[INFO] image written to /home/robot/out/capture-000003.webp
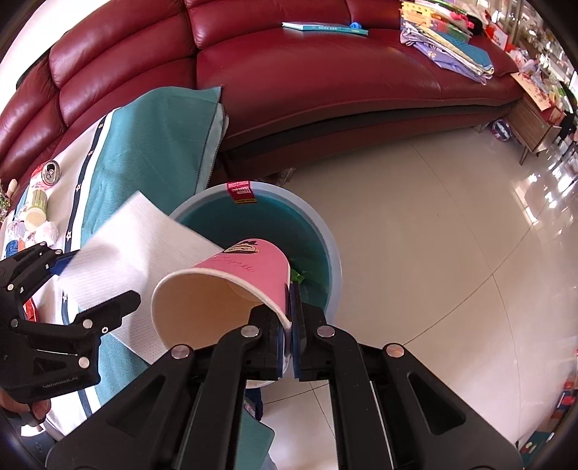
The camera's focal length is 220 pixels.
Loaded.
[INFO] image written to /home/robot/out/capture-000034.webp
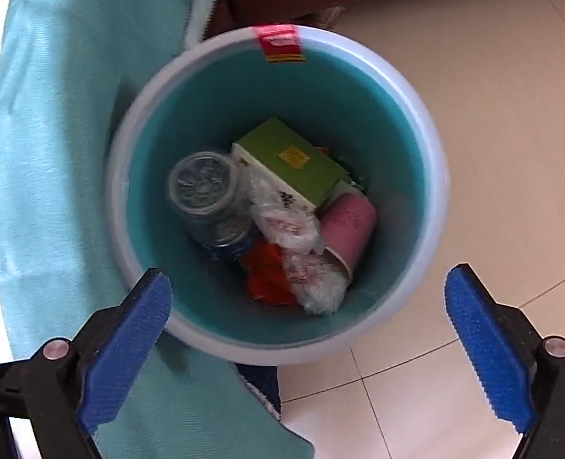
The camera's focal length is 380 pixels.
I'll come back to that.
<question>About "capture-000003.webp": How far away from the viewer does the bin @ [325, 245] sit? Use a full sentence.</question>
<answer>The distance between the lens and the bin @ [325, 245] is 9.1 inches.</answer>
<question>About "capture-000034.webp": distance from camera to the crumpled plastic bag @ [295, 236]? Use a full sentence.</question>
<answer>Seen from the camera, the crumpled plastic bag @ [295, 236] lies at a depth of 11.5 inches.</answer>
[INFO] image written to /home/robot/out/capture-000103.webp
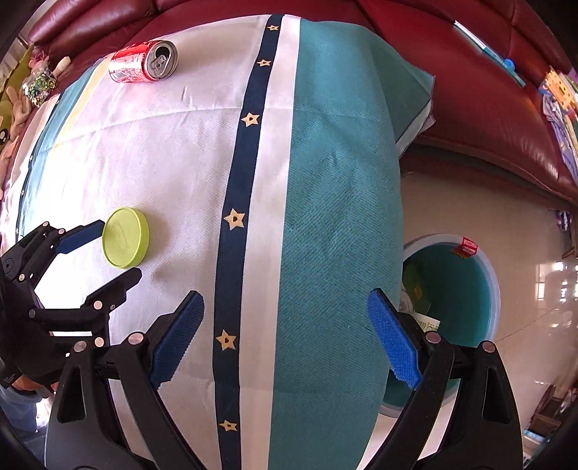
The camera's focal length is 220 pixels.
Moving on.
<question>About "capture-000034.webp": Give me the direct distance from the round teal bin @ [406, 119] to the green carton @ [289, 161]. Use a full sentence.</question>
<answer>In the real scene, the round teal bin @ [406, 119] and the green carton @ [289, 161] are separated by 5.2 inches, point to point.</answer>
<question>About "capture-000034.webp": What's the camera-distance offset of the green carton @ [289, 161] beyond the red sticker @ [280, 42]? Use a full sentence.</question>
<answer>The green carton @ [289, 161] is more remote from the camera than the red sticker @ [280, 42] by 3.6 inches.</answer>
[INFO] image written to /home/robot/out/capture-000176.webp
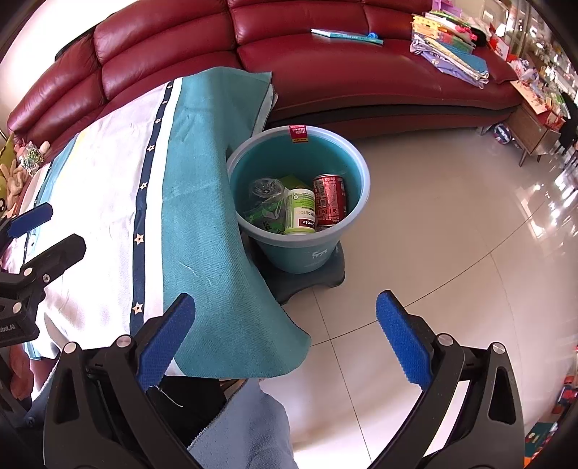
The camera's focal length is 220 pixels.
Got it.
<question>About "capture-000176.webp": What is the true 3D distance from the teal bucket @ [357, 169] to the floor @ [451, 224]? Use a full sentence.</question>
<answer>The distance from the teal bucket @ [357, 169] to the floor @ [451, 224] is 26.7 inches.</answer>
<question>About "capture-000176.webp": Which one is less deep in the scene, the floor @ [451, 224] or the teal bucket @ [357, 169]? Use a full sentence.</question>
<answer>Measured from the camera, the closer of the floor @ [451, 224] and the teal bucket @ [357, 169] is the teal bucket.</answer>
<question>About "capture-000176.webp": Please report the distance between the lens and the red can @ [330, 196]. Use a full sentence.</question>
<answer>The camera depth at the red can @ [330, 196] is 15.1 inches.</answer>
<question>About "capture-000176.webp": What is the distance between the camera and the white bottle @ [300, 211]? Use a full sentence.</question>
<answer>The distance between the lens and the white bottle @ [300, 211] is 14.1 inches.</answer>
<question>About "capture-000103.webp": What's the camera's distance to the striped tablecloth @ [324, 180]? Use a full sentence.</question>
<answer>Relative to the camera, the striped tablecloth @ [324, 180] sits at a depth of 6.4 inches.</answer>
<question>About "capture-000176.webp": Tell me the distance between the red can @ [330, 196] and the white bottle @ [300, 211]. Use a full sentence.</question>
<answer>distance from the red can @ [330, 196] to the white bottle @ [300, 211] is roughly 2.6 inches</answer>
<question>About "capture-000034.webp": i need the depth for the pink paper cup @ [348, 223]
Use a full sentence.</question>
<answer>The distance between the lens and the pink paper cup @ [348, 223] is 14.4 inches.</answer>
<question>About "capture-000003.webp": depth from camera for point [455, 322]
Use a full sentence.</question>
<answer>The range from the camera to point [455, 322] is 20.9 inches.</answer>
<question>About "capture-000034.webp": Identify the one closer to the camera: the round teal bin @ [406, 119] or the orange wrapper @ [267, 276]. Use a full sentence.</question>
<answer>The nearer to the camera, of the round teal bin @ [406, 119] and the orange wrapper @ [267, 276], is the round teal bin.</answer>
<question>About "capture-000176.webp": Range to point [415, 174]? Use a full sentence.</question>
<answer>The camera sees point [415, 174] at a depth of 32.7 inches.</answer>
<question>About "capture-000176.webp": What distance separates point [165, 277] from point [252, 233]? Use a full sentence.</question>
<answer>Point [165, 277] and point [252, 233] sit about 4.9 inches from each other.</answer>
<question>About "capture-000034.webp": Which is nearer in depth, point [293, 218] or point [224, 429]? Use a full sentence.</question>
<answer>Of point [293, 218] and point [224, 429], the one in front from the camera's view is point [224, 429].</answer>
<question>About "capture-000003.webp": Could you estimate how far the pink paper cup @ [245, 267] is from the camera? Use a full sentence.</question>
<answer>The camera sees the pink paper cup @ [245, 267] at a depth of 4.0 inches.</answer>
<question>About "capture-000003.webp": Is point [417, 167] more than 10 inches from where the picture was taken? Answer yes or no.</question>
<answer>Yes</answer>
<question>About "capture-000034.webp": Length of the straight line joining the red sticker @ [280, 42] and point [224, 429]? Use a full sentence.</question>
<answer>A string stretched from the red sticker @ [280, 42] to point [224, 429] would measure 11.2 inches.</answer>
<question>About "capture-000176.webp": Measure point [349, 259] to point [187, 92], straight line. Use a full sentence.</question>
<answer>Going straight from point [349, 259] to point [187, 92] covers 26.1 inches.</answer>
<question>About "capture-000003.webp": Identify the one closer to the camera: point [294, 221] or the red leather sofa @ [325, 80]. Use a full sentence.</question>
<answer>Comparing how far point [294, 221] and the red leather sofa @ [325, 80] are from the camera, the nearer is point [294, 221].</answer>
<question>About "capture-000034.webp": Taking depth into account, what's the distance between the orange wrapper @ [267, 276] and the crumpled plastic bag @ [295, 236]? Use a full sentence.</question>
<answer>Between the orange wrapper @ [267, 276] and the crumpled plastic bag @ [295, 236], the distance is 4.2 inches.</answer>
